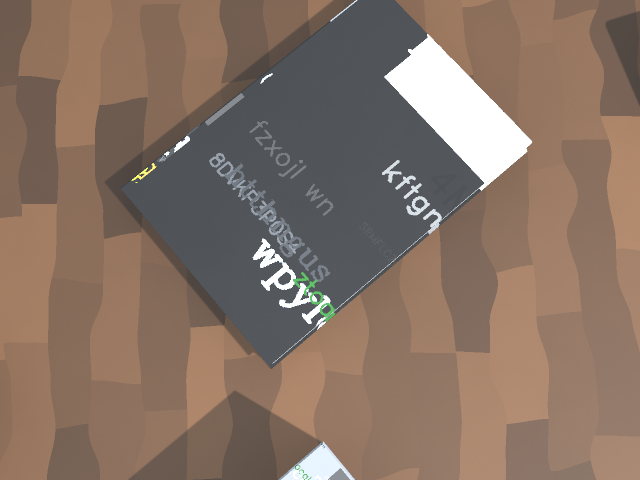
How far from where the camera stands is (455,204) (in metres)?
0.464

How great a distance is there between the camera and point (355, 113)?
478 millimetres

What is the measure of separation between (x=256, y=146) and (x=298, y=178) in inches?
1.08

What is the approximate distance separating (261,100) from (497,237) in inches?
5.48

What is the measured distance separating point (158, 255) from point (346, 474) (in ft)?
0.504

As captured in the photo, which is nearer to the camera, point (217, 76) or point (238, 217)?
point (238, 217)

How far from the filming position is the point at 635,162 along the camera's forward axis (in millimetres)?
481

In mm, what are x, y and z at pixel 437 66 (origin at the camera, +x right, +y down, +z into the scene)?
(61, -89, 482)

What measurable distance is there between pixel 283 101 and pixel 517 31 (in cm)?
13.2

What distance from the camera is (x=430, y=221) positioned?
46.3 cm

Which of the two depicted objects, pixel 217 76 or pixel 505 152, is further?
pixel 217 76

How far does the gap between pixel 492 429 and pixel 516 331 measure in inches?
1.95

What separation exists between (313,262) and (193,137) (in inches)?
3.54

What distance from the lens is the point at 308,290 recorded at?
45.6 cm

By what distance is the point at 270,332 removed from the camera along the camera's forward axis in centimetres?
45.2

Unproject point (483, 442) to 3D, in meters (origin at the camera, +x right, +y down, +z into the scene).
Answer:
(0.079, 0.097, 0.450)

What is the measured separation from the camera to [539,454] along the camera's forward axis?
0.447m

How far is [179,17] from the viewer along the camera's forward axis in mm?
509

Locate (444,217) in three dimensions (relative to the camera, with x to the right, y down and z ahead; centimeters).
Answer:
(6.3, -1.1, 47.5)

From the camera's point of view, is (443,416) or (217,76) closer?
(443,416)

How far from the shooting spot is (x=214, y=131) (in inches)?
18.81
